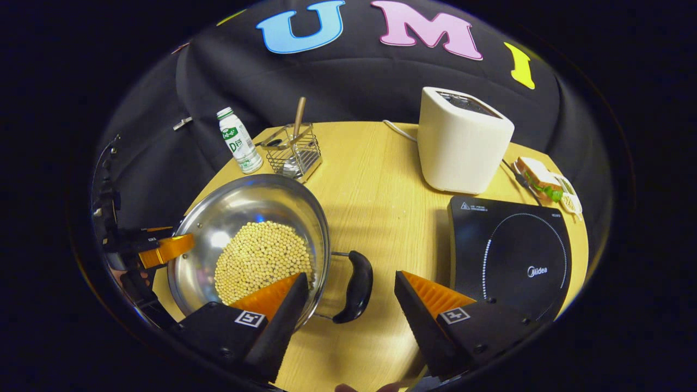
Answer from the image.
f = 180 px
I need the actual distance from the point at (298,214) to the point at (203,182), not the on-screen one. Approximately 90.1 centimeters.
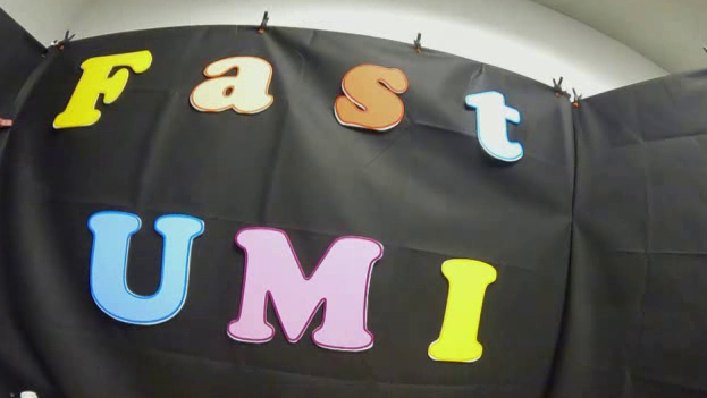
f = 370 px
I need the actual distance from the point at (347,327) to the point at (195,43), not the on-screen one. Approximately 115.7 centimeters.
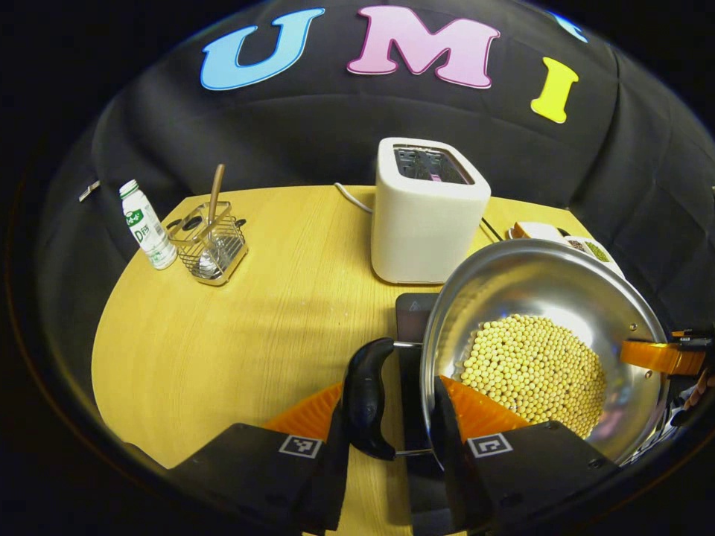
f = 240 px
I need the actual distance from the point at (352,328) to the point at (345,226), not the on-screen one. Approximately 22.6 centimeters.
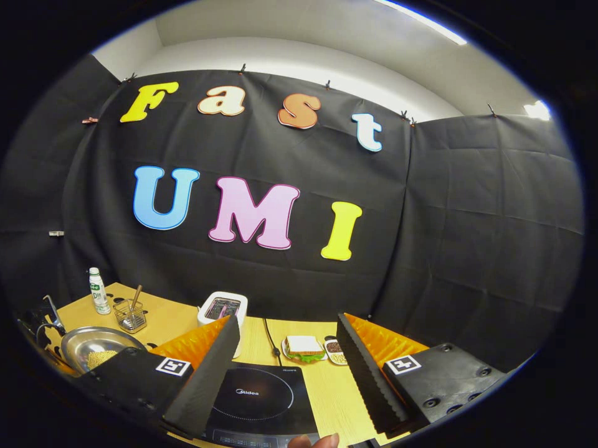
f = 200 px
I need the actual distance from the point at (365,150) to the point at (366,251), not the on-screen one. Approximately 63.7 centimeters.
